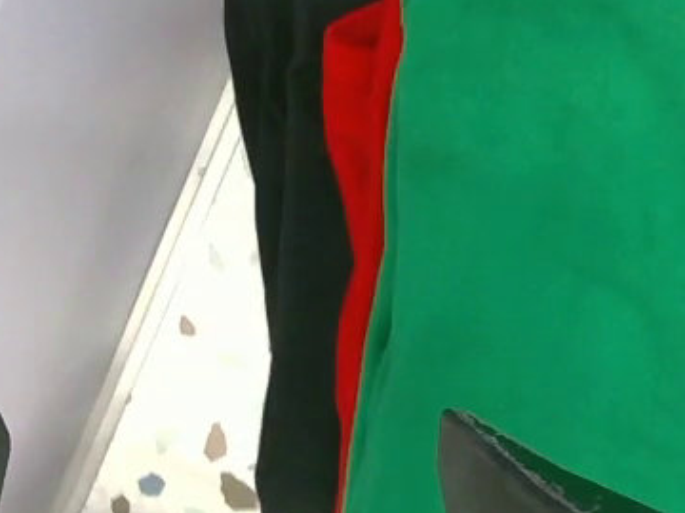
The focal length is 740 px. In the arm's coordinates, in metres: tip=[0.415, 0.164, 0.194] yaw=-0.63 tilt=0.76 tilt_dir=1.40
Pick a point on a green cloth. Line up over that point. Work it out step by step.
Green cloth: at (617, 278)
Spot straight below the gripper: (342, 336)
Gap right in the picture ~ 0.074 m
Gap up in the picture ~ 0.024 m
Picture right, in the arm's axes = (cos(yaw), sin(yaw)) = (cos(-0.63), sin(-0.63)) = (0.808, -0.589)
Picture up, in the arm's axes = (-sin(yaw), cos(yaw)) = (0.589, 0.808)
Move = gap right * picture right + gap up * picture up = 0.074 * (0.808, -0.589) + 0.024 * (0.589, 0.808) = (0.074, -0.024) m
Target = tip + move = (0.415, 0.164) + (0.074, -0.024) = (0.489, 0.140) m
Length of the move = sqrt(0.074**2 + (-0.024)**2) = 0.078 m
Lined up already (within 0.02 m)? 0.078 >= 0.02, so no
